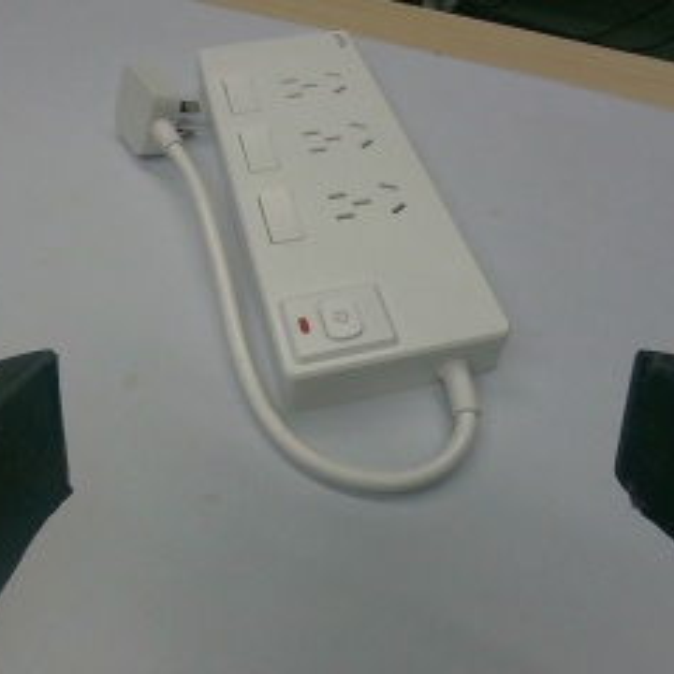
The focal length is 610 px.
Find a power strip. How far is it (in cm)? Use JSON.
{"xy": [380, 307], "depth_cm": 22.3}
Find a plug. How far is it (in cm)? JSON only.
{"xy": [150, 96], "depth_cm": 28.8}
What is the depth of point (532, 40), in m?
0.417
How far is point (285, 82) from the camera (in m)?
0.308
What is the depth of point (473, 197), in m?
0.295
